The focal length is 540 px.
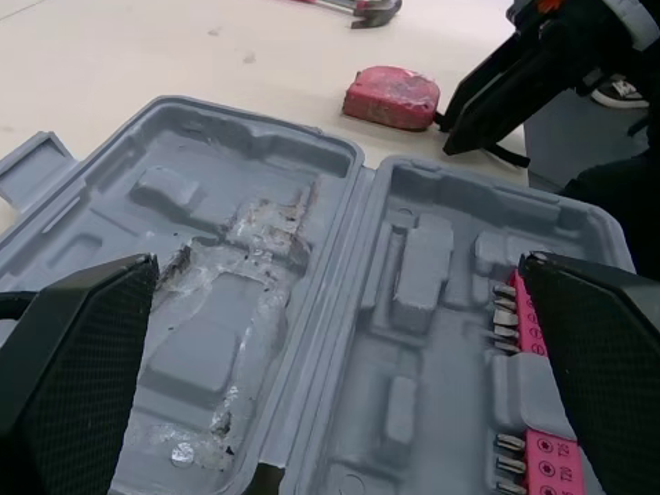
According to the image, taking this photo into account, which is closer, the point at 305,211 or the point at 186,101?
the point at 305,211

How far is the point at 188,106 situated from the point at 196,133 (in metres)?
0.015

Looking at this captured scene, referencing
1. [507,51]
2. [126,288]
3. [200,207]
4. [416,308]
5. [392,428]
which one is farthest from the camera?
[507,51]

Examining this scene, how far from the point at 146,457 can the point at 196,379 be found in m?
0.030

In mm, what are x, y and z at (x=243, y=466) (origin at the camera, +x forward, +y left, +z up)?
(151, 24, -61)

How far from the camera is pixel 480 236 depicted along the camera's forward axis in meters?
0.250

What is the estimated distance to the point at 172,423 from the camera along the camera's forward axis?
0.552ft

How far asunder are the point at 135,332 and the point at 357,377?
11.3 cm

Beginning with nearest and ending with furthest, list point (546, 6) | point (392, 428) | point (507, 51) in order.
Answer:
point (392, 428) → point (546, 6) → point (507, 51)

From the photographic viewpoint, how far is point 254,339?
0.198 meters

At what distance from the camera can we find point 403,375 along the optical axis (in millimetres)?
195

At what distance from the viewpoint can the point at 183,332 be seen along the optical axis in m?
0.194

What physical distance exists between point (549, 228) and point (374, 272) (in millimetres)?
107

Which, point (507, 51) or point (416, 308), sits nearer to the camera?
point (416, 308)

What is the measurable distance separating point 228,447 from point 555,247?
189mm

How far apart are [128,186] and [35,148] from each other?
0.043 m

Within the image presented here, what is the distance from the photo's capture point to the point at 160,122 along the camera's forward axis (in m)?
0.285

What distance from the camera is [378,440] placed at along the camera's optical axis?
6.84 inches

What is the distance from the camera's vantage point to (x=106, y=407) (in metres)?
0.076

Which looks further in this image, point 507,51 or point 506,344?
point 507,51

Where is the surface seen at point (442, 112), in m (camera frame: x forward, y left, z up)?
(0.385, -0.080, 0.096)

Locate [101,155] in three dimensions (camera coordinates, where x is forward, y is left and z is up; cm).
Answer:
(24.4, 10.6, 4.3)

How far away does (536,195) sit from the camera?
27.4 cm
